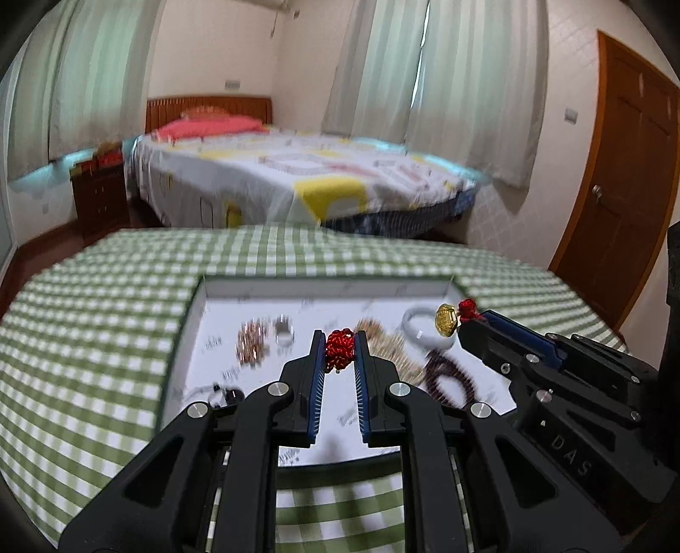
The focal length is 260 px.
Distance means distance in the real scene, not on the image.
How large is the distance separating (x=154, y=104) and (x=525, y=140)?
8.981ft

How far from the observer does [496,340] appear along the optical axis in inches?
4.42

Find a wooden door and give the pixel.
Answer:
(616, 192)

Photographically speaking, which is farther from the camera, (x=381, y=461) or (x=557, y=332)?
(x=557, y=332)

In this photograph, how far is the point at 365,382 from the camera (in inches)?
3.27

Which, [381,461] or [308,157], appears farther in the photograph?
[308,157]

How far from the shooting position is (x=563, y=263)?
1.243m

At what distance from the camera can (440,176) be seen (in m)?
1.289

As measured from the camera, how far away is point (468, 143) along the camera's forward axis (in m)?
1.337

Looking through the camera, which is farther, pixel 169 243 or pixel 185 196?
pixel 185 196

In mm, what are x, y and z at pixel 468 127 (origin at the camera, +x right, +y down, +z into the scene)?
(791, -913, 1302)

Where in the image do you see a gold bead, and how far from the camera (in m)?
(447, 320), 0.144 m

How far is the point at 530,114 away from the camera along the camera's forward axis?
101.2 centimetres

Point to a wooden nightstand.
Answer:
(100, 200)

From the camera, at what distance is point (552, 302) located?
40.5cm

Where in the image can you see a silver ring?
[284, 330]

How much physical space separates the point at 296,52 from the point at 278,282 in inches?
111.30

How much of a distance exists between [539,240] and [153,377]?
74.34 inches

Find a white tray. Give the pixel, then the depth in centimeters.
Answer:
(323,294), 31.6 centimeters

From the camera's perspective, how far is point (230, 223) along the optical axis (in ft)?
2.169

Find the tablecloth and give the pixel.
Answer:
[106, 340]

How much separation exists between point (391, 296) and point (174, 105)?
2.454 m

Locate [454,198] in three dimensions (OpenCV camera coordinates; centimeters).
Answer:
(61.9, -41.6, 129.0)
